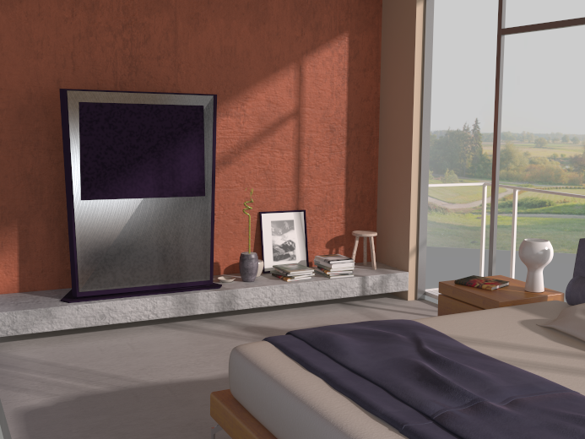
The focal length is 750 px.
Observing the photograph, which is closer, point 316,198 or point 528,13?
point 316,198

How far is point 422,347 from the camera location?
3510 mm

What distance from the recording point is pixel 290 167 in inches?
272

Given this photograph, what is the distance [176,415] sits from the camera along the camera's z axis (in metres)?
4.31

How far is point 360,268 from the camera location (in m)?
7.06

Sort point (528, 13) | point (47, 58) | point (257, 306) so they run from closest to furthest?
point (47, 58) < point (257, 306) < point (528, 13)

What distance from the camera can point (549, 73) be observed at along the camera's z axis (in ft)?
72.8

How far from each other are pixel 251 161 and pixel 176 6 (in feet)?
4.85

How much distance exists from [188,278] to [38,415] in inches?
77.9

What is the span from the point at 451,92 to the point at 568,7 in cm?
432

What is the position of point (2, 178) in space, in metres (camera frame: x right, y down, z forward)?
(-2.21, -0.32, 5.88)

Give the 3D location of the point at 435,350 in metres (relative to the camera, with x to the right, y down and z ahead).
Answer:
(0.67, 0.62, 3.51)

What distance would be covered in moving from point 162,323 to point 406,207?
242cm

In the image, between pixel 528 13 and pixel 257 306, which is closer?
pixel 257 306

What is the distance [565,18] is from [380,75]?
56.0ft

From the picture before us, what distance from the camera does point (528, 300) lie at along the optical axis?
15.5ft

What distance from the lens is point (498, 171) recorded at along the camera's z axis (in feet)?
19.6

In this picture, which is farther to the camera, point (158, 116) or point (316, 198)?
point (316, 198)

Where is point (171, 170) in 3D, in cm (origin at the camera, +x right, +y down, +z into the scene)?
(-95, -39, 599)

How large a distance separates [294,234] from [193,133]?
4.82ft

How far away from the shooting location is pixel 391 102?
7058mm

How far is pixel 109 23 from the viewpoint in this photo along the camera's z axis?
19.9ft

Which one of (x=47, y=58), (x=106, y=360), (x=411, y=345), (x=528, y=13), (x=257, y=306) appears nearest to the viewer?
(x=411, y=345)
